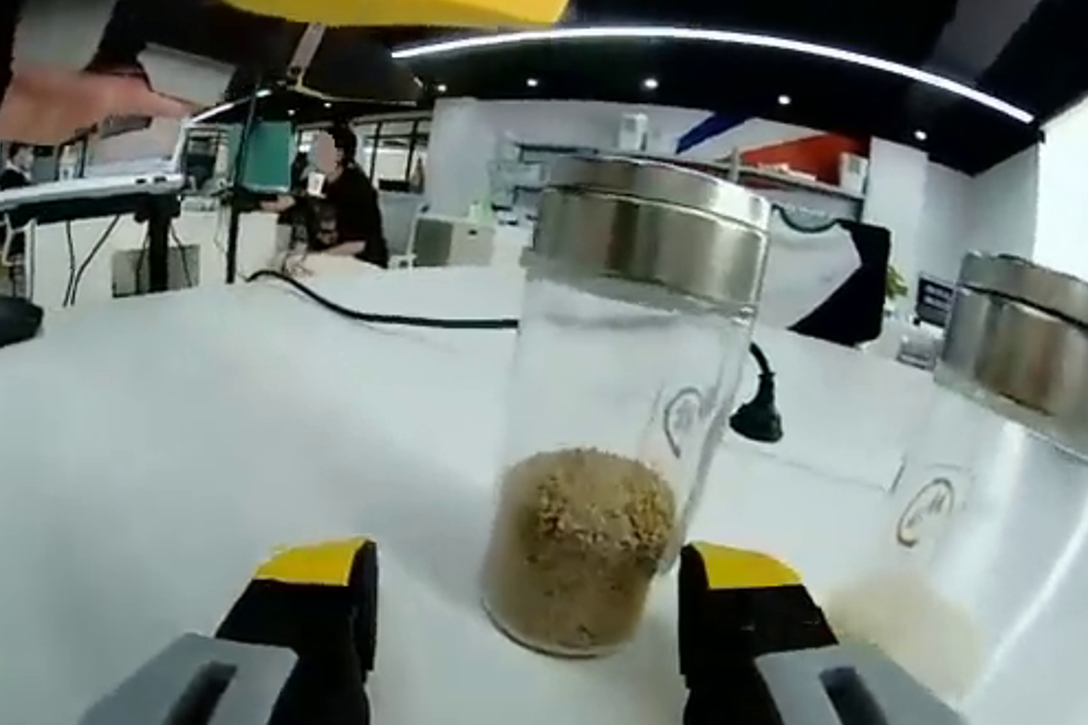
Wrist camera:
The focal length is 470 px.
**Question:** Would the seasoning bottle at column 648, row 252 need a longer hook than the curved light strip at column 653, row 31 to pull it in to the camera?
**Answer:** no

**Question:** A helper must lay a rope straight from the camera to one object. Which requires the shortest rope, the seasoning bottle at column 648, row 252 or the curved light strip?
**Answer:** the seasoning bottle

